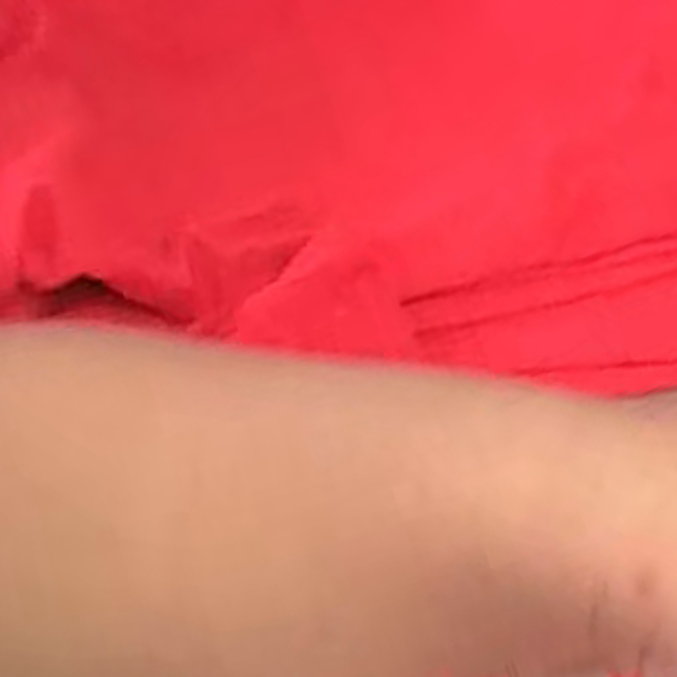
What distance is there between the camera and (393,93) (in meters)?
0.56

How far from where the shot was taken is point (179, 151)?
0.51 meters

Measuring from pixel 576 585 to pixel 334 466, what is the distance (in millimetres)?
50

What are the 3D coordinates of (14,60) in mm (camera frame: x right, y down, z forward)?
(-122, -105, 500)

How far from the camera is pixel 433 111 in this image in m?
0.56

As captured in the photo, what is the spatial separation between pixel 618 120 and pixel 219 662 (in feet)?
1.17

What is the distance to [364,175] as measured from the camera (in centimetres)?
53.6

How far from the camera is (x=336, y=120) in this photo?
1.811 feet

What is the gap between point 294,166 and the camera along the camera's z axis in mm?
530

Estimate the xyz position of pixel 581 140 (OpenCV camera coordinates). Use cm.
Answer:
(10.1, -8.2, 54.0)

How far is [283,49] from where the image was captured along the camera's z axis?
1.851 ft

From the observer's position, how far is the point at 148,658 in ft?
0.86

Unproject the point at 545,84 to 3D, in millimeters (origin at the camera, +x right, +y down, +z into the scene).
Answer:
(89, -109, 560)

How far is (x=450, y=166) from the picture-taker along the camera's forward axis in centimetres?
53.4

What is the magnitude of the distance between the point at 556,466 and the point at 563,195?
32.6 cm

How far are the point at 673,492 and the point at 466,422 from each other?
0.04 meters
